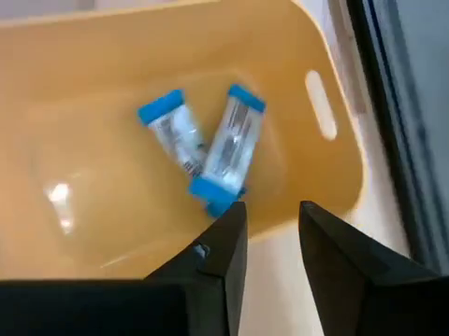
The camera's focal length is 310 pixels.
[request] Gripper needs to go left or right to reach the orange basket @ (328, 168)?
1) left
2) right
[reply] 2) right
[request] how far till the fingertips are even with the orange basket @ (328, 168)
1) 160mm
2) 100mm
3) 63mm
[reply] 2) 100mm
